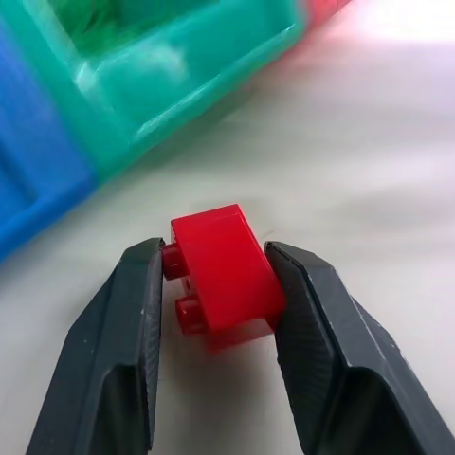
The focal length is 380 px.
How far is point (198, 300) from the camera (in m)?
0.08
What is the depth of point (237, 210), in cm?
9.7
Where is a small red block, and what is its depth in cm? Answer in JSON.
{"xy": [227, 276], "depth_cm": 8.4}
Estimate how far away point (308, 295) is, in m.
0.07
